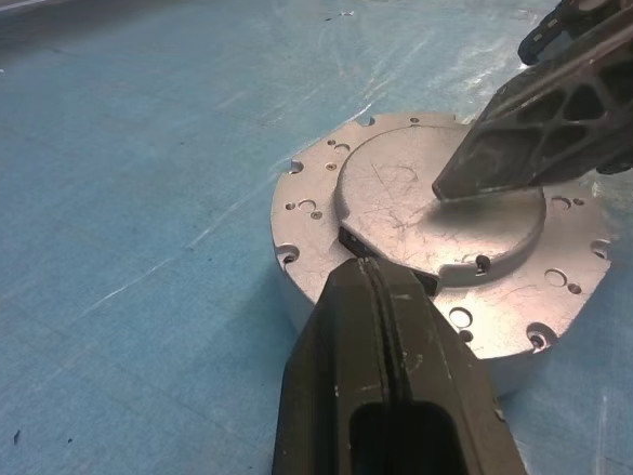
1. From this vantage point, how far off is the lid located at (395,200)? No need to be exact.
0.12 metres
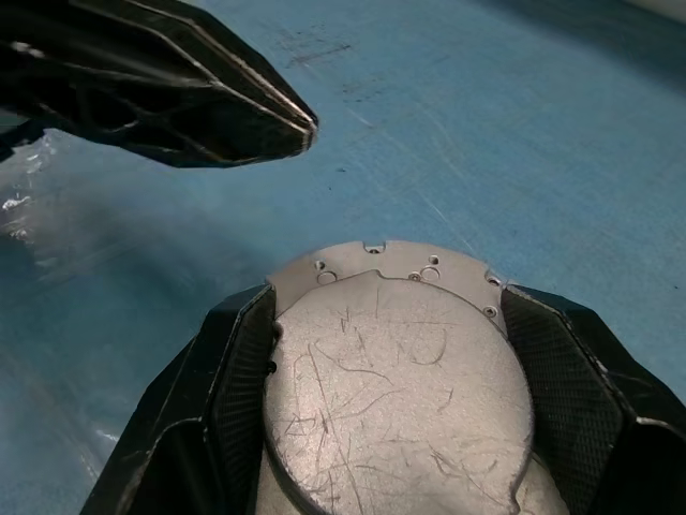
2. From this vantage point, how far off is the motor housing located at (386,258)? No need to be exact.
0.11 metres
